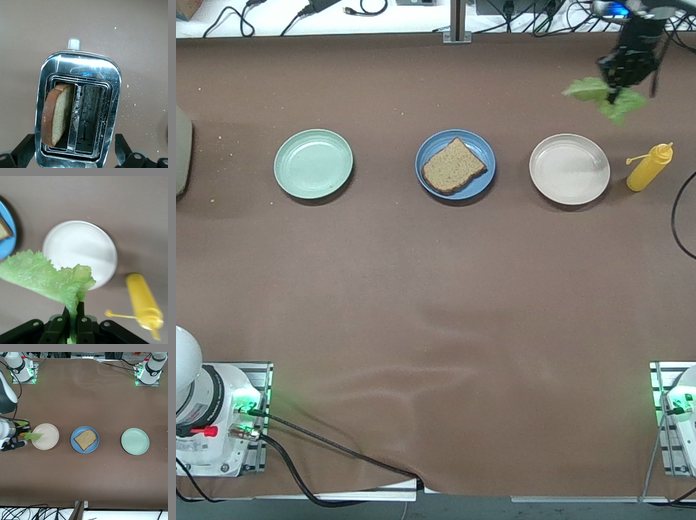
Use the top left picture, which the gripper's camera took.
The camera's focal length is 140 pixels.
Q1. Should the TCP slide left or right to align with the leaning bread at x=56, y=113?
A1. left

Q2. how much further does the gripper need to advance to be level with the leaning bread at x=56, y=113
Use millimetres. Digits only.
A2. 55

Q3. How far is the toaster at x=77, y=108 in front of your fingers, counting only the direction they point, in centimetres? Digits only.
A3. 9

